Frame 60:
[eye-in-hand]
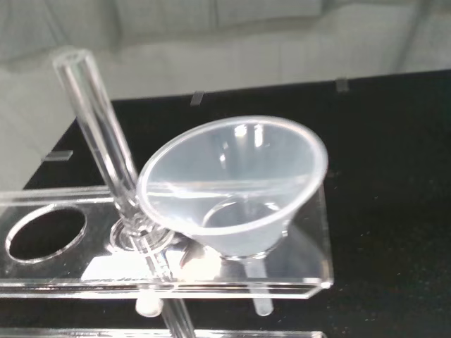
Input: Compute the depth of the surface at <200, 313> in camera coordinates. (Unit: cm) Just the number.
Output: 41
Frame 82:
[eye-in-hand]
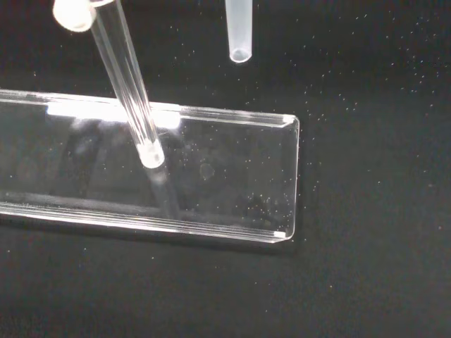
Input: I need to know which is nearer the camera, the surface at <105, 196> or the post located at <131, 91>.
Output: post located at <131, 91>
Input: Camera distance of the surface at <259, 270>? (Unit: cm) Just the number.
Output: 26
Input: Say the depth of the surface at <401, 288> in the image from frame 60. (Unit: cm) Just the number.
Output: 40
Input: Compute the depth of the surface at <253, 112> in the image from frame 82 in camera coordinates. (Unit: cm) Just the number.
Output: 32
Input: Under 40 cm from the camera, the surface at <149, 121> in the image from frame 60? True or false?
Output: False
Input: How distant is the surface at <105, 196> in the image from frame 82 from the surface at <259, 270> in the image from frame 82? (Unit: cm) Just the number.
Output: 11
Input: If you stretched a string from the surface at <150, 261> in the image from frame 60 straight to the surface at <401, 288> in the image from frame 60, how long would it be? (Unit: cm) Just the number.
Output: 28
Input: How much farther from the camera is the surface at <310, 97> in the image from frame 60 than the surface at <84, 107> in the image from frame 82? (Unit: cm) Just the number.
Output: 40
